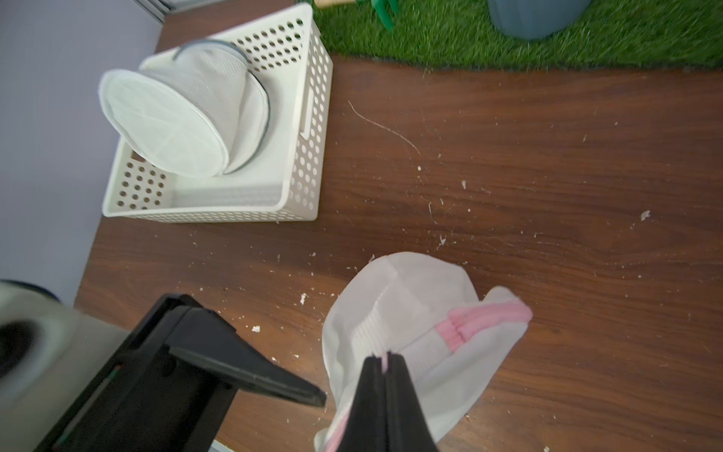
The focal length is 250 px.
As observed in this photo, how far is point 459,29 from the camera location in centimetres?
33.2

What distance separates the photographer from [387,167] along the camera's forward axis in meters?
0.342

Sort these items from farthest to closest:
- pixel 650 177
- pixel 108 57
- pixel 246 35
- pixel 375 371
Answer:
1. pixel 108 57
2. pixel 246 35
3. pixel 650 177
4. pixel 375 371

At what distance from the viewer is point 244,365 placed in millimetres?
121

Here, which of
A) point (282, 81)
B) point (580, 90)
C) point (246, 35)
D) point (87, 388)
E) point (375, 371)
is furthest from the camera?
point (282, 81)

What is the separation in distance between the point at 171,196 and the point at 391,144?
417 millimetres

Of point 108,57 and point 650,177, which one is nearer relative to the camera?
point 650,177

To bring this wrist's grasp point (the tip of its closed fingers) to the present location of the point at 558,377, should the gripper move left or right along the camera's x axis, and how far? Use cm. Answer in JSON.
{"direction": "right", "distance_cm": 17.3}

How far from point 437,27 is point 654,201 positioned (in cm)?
31.0

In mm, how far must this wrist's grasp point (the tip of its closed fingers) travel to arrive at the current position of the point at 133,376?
109

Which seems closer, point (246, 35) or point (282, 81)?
point (246, 35)

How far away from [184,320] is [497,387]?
272 mm

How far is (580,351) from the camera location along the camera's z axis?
23.5 cm

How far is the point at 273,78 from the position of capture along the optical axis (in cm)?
42.7

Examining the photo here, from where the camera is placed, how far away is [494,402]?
248 mm

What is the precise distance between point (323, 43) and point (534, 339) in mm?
478

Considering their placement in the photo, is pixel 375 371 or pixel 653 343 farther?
pixel 653 343

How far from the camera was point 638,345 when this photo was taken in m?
0.223

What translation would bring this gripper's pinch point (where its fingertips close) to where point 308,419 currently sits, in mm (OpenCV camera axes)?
(-79, 165, 209)

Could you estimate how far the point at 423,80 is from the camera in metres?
0.352

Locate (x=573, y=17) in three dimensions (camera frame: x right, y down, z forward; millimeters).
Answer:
(217, -214, 274)

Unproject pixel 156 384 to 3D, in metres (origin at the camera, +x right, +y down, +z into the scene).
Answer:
(-0.102, 0.069, 0.118)

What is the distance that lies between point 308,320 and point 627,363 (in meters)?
0.329

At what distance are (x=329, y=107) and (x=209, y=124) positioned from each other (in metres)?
0.172

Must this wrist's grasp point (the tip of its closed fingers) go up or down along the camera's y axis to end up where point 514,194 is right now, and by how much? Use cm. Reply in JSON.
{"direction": "up", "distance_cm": 8.5}

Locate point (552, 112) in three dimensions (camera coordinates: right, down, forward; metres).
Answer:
(0.205, -0.123, 0.289)

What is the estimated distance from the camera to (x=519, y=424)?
23.9cm
